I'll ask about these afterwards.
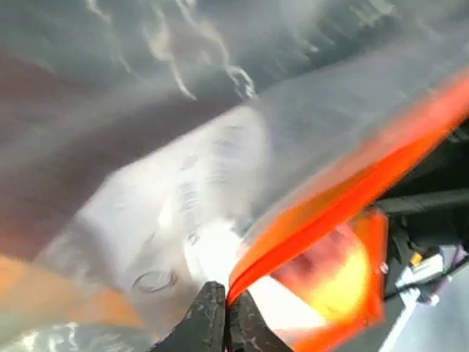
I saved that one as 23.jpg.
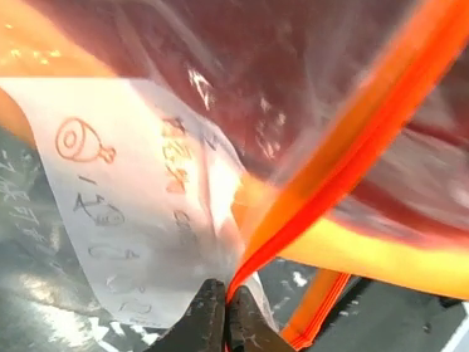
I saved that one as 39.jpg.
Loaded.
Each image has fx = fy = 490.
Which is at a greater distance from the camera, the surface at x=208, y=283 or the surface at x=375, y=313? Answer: surface at x=375, y=313
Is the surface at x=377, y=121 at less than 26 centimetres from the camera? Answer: Yep.
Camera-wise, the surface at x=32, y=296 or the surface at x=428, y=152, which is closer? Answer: surface at x=428, y=152
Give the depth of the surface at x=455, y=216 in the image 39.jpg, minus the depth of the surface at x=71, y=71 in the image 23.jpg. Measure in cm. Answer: -14.8
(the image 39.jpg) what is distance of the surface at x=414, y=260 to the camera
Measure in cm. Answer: 13.0
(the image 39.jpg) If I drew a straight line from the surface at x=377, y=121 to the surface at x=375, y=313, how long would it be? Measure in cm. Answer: 32.5
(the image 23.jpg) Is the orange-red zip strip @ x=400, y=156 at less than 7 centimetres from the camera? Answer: Nope.
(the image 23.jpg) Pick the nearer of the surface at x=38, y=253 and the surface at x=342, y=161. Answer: surface at x=342, y=161
